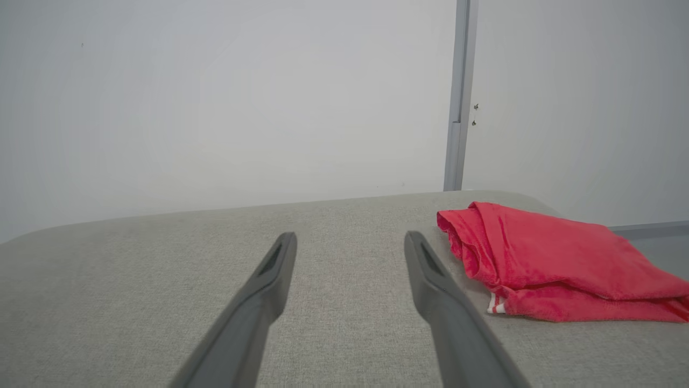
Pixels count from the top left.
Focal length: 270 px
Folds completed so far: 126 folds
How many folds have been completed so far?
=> So far, 126 folds have been completed.
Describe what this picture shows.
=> Two grey gripper fingers reach over a grey fabric-like surface with a folded red cloth on the right and a pale wall behind.
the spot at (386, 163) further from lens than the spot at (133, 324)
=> Yes
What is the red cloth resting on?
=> The red cloth is resting on the grey fabric-like surface.
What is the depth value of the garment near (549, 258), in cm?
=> 25.5
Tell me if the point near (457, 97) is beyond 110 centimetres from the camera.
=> No
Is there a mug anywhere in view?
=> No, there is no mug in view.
